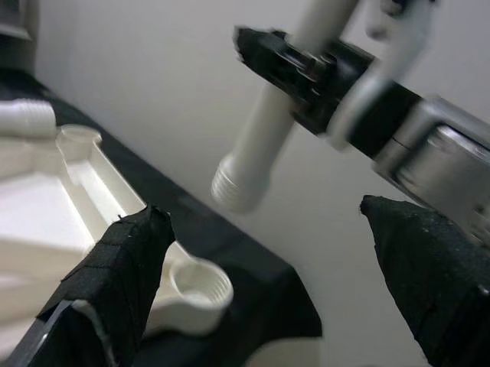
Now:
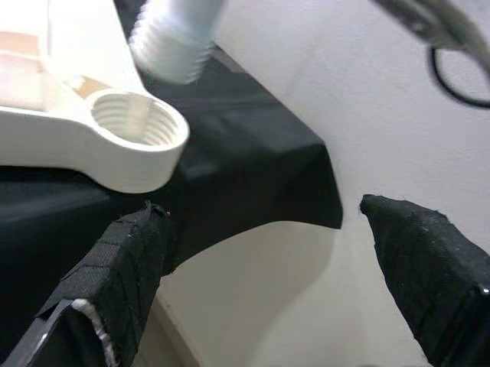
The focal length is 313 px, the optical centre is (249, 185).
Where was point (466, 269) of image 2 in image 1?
on the gripper
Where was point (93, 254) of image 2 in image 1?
on the gripper
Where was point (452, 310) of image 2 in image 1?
on the gripper
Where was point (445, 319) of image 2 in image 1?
on the gripper
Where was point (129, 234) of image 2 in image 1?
on the gripper
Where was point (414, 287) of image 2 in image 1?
on the gripper
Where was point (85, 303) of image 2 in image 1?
on the gripper
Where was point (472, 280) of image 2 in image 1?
on the gripper
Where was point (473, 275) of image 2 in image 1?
on the gripper
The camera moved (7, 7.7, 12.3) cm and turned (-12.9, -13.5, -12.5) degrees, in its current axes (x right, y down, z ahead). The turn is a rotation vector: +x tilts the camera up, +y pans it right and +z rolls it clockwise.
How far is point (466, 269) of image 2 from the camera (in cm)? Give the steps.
Match in image 1: it moves with the camera, so can't triangulate
Estimated depth ≈ 6.5 cm
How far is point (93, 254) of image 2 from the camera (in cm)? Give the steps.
Match in image 1: it moves with the camera, so can't triangulate
Estimated depth ≈ 7.0 cm
